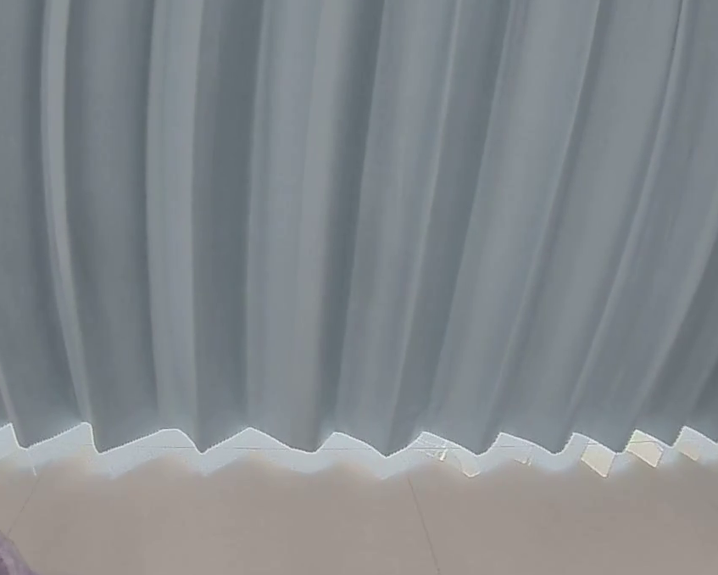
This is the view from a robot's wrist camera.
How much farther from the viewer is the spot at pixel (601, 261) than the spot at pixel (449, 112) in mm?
113mm
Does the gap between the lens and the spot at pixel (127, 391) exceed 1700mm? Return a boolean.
false
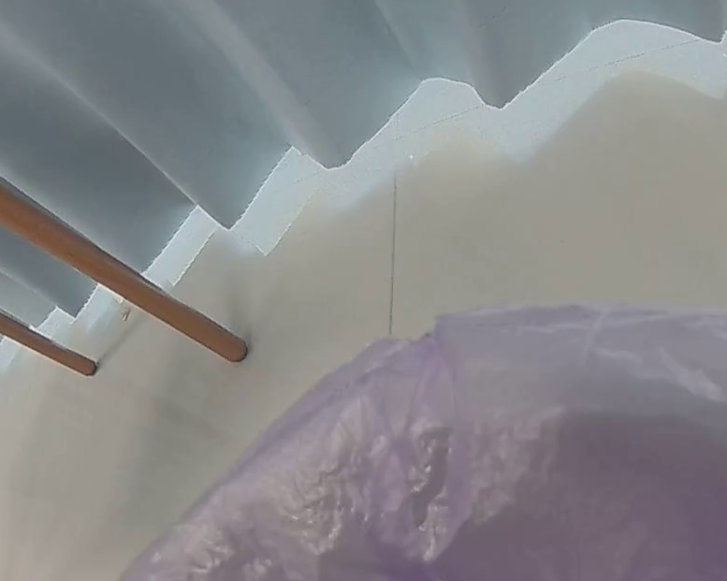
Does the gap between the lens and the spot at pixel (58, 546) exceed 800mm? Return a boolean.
false
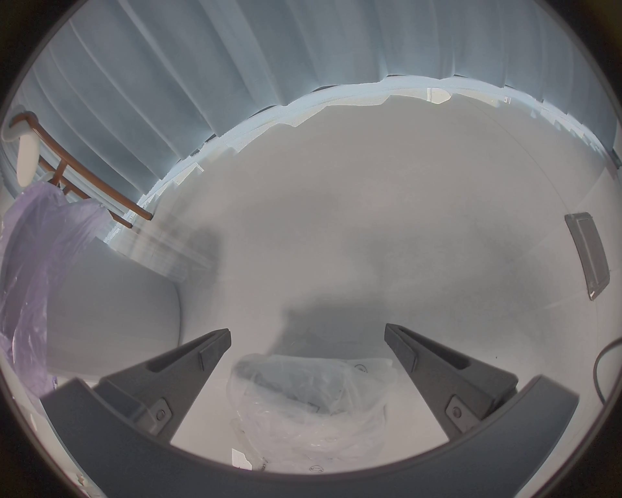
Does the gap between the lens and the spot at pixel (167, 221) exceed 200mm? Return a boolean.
true
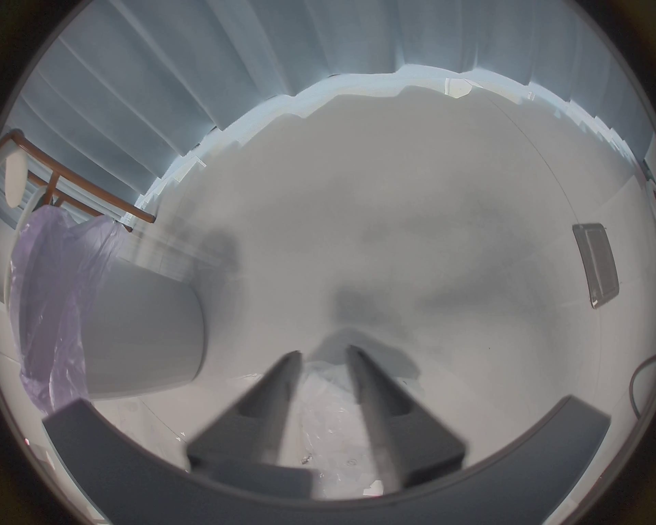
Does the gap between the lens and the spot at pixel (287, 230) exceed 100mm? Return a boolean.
true
